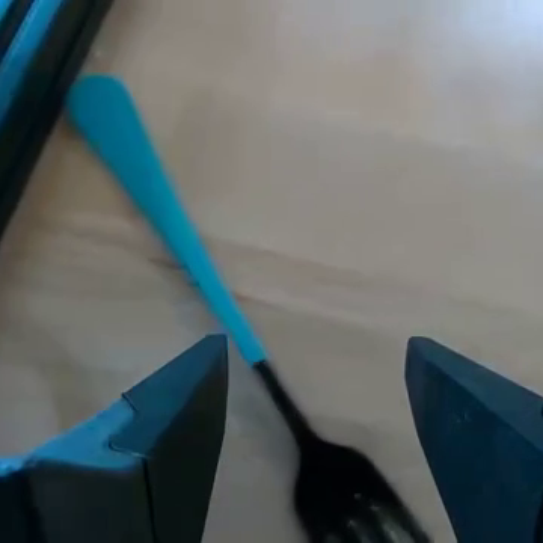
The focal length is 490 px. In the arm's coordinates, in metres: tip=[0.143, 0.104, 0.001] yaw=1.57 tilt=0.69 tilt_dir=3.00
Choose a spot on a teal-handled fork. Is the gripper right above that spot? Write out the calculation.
Teal-handled fork: pixel (193, 251)
Where the gripper would land: (317, 368)
Gap right in the picture ~ -0.032 m
Gap up in the picture ~ 0.031 m
Picture right, in the arm's axes = (cos(yaw), sin(yaw)) = (cos(1.57), sin(1.57)) = (0.001, 1.000)
Picture up, in the arm's axes = (-sin(yaw), cos(yaw)) = (-1.000, 0.001)
Move = gap right * picture right + gap up * picture up = -0.032 * (0.001, 1.000) + 0.031 * (-1.000, 0.001) = (-0.031, -0.032) m
New position = tip + move = (0.143, 0.104) + (-0.031, -0.032) = (0.112, 0.072) m
Distance to move = sqrt((-0.031)**2 + (-0.032)**2) = 0.045 m
Lined up (within 0.02 m)? 0.045 >= 0.02, so no
